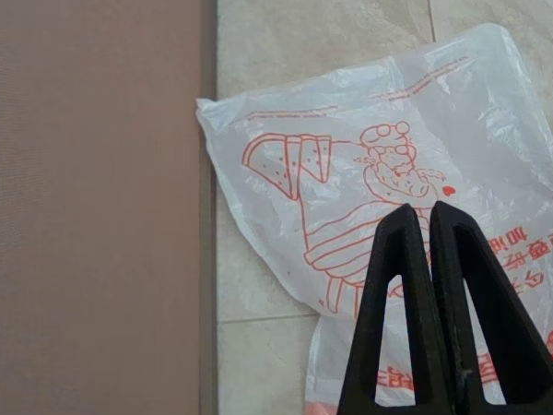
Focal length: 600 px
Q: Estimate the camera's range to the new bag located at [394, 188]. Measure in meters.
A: around 0.693 meters
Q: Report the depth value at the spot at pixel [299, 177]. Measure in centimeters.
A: around 67.1 centimeters
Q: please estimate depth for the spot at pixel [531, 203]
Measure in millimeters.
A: around 666 millimeters
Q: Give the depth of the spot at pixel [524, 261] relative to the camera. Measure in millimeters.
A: around 627 millimeters
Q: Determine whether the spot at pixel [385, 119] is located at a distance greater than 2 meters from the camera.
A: no
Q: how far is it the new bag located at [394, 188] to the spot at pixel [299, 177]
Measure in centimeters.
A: around 11.4 centimeters
